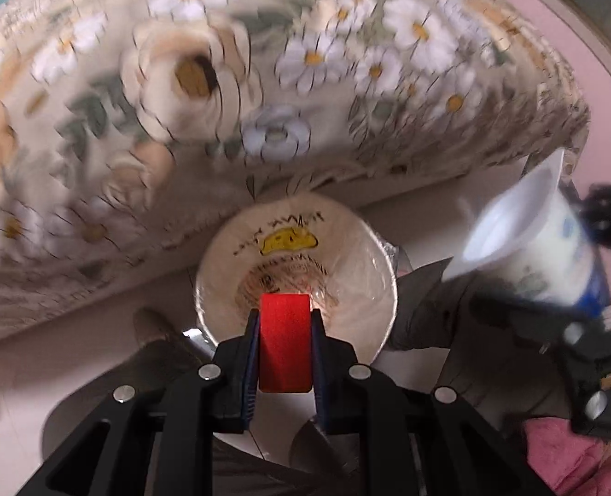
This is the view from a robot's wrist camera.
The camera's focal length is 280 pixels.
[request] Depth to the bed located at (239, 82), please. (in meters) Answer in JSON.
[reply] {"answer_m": 0.145}
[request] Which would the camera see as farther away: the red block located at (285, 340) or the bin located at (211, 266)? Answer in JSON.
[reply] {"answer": "bin"}
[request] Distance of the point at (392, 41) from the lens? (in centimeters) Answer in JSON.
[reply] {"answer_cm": 15.9}
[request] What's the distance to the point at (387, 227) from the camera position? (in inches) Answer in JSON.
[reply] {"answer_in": 26.2}
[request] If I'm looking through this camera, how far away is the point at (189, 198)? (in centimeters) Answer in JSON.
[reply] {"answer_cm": 18.7}
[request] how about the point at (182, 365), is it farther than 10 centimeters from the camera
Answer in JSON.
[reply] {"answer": true}
